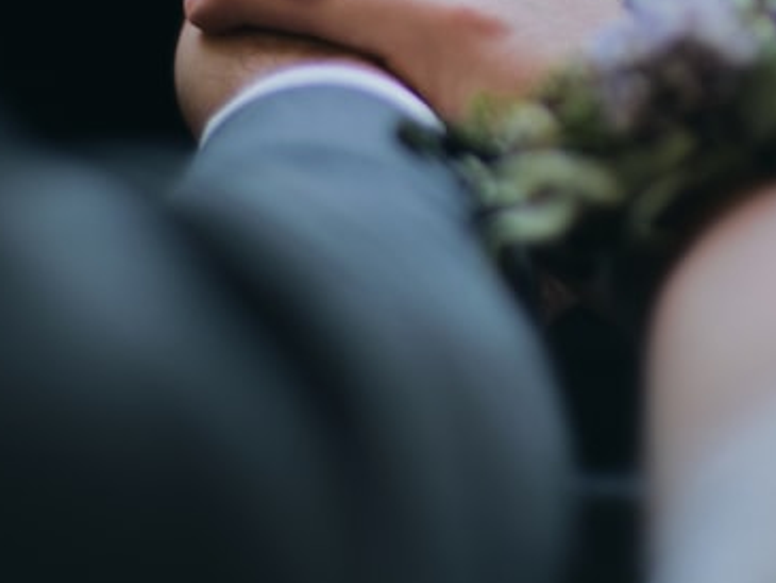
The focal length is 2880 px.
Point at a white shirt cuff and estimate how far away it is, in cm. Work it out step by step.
Pixel: (328, 79)
Edge pixels: (209, 118), (428, 103)
Apparent size = √((428 − 209)² + (118 − 103)²) = 220 px
True size ≈ 6.2 cm
Distance from the camera = focal length × true size / apparent size = 2880 × 6.2 / 220 = 81.2 cm
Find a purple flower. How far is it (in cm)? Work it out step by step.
Pixel: (672, 56)
Edge pixels: (600, 98), (740, 13)
Apparent size = √((740 − 600)² + (98 − 13)²) = 164 px
True size ≈ 4.0 cm
Distance from the camera = focal length × true size / apparent size = 2880 × 4.0 / 164 = 70.2 cm
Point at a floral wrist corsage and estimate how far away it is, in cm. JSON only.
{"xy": [726, 122], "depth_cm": 69.3}
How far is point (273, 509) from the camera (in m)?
0.56
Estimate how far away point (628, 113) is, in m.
0.70
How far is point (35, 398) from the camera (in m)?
0.53
